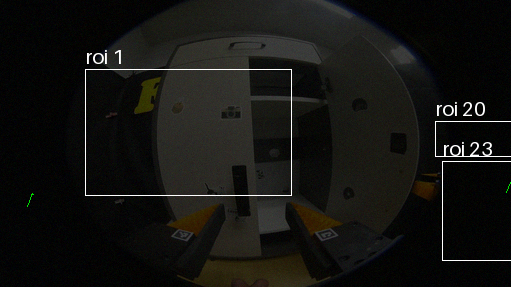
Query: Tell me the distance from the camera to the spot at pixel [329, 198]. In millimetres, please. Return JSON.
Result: {"value_mm": 340}
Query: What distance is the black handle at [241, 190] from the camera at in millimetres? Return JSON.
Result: {"value_mm": 258}
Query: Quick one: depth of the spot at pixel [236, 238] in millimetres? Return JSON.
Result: {"value_mm": 302}
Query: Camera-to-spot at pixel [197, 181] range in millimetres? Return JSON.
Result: {"value_mm": 282}
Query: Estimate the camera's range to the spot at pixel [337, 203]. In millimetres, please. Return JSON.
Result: {"value_mm": 292}
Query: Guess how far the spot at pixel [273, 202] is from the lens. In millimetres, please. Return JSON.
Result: {"value_mm": 550}
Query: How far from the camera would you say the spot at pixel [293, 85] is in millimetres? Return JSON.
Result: {"value_mm": 564}
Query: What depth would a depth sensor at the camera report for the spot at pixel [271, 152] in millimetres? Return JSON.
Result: {"value_mm": 614}
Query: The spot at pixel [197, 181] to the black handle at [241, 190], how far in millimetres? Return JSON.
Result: {"value_mm": 116}
